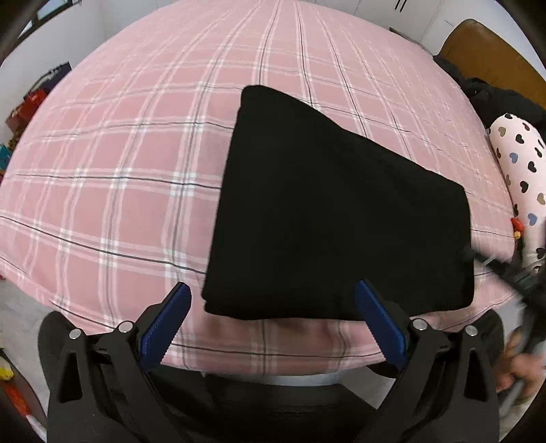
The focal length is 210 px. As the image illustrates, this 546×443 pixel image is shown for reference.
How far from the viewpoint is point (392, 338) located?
0.066 m

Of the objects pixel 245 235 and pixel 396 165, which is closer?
pixel 245 235

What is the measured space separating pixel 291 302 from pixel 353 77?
432mm

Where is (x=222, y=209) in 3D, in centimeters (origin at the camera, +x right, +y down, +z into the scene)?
(-4.5, -1.0, 18.3)

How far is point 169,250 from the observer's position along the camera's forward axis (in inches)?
6.98

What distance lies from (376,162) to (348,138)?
47 millimetres

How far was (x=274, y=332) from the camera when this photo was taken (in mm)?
170

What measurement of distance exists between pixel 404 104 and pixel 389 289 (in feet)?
1.305

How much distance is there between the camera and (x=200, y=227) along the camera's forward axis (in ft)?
0.621

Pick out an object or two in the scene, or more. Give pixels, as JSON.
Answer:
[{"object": "folded black pants", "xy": [334, 218]}]

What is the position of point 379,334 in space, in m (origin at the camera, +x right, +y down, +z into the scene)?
(0.049, 0.052, 0.078)

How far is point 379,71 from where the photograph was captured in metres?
0.384

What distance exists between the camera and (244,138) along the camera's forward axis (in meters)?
0.207

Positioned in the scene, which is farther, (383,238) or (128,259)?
(383,238)

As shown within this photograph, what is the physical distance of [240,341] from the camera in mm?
163

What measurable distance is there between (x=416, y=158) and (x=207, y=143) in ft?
1.040

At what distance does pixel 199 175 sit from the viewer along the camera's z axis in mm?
207

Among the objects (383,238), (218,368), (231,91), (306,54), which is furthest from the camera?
(306,54)
